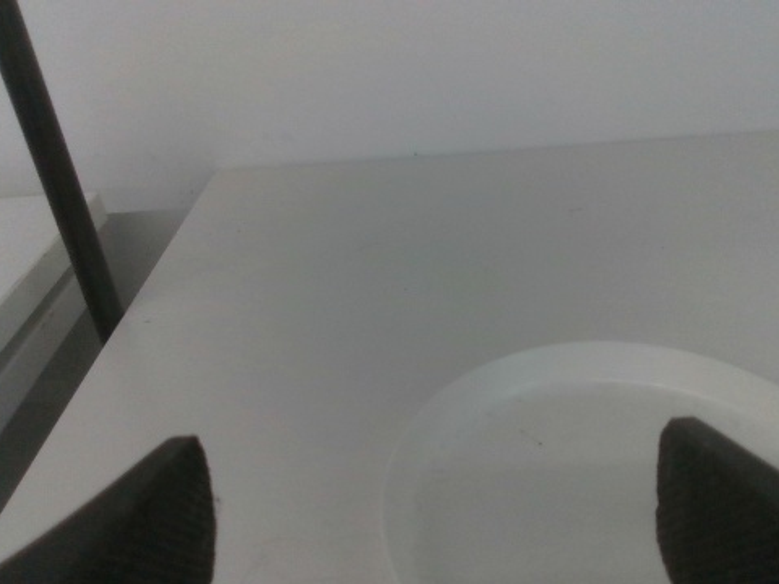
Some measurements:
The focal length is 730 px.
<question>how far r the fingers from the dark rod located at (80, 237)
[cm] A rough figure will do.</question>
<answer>Roughly 36 centimetres.</answer>
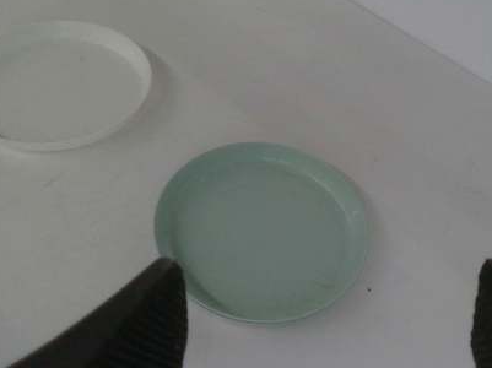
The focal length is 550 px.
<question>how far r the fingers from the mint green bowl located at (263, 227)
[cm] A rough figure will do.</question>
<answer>Roughly 39 centimetres.</answer>
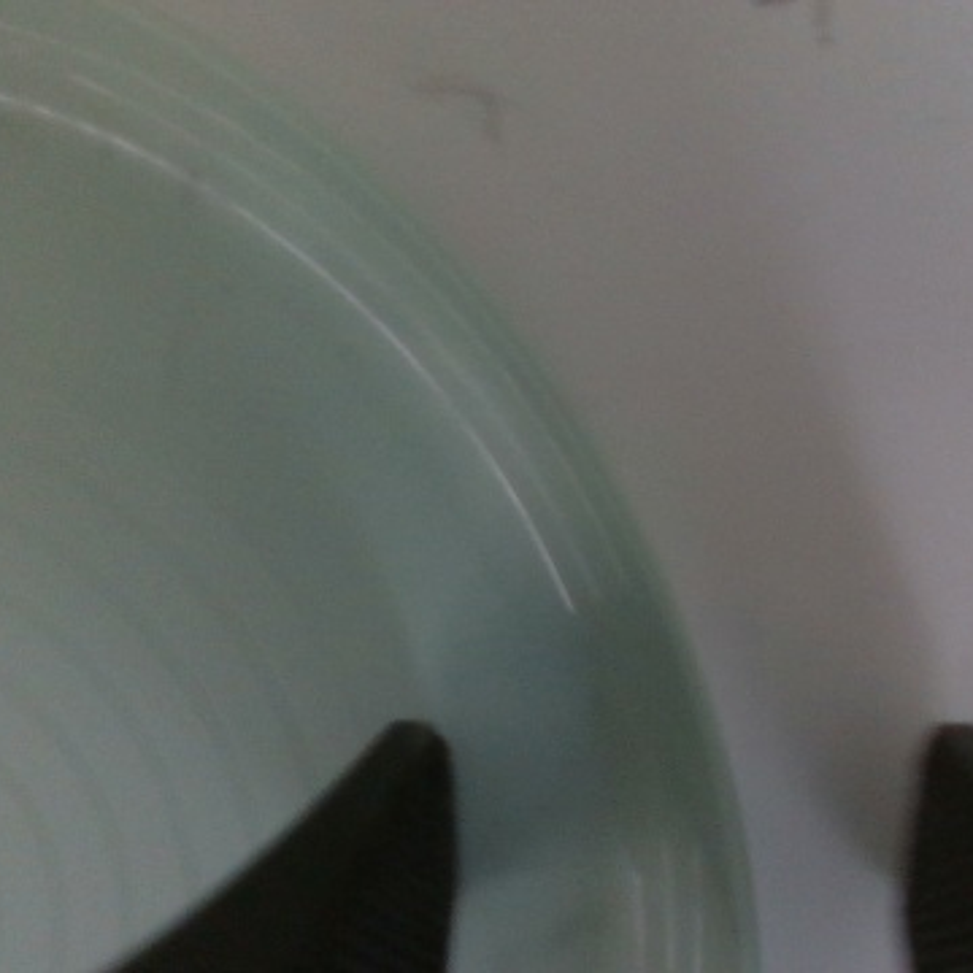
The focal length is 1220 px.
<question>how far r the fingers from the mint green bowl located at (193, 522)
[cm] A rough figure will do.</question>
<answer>Roughly 6 centimetres.</answer>
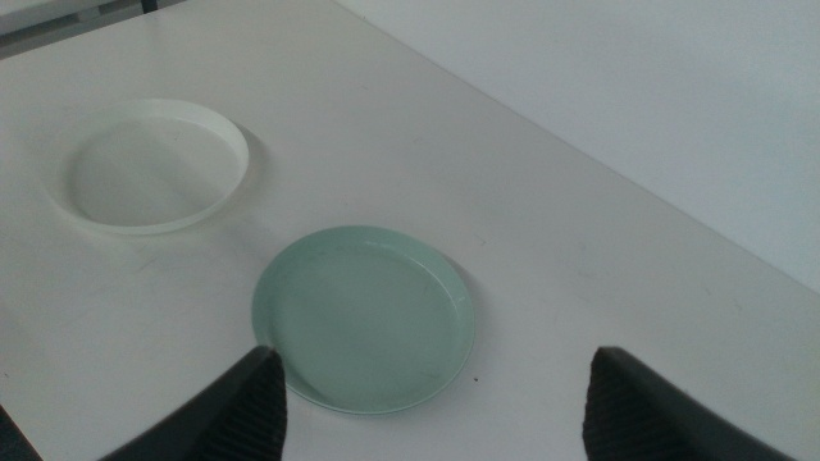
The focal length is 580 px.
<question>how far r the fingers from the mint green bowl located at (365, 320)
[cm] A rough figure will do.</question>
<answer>Roughly 39 centimetres.</answer>
